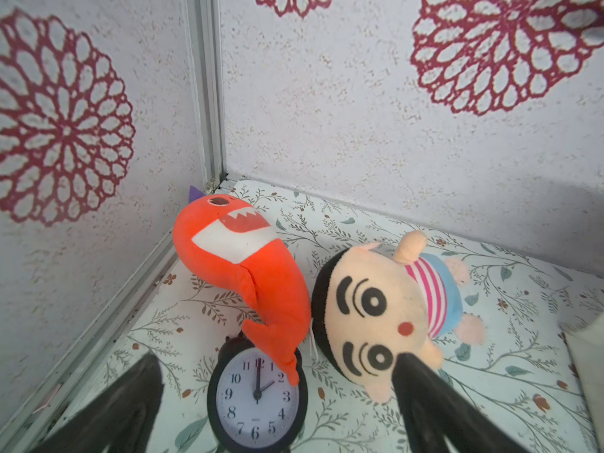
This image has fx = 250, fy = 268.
Along the viewing direction, how far away is the spot at x=394, y=302? Answer in metres. No need to be exact. Number only.
0.21
Check whether the spot at x=257, y=171 lies at a greater depth than the spot at x=18, y=395. Answer yes or no.
Yes
What's the spatial distance between the spot at x=18, y=395 and the spot at x=257, y=171? Answer in metres. No need to be exact. Number only.
0.41
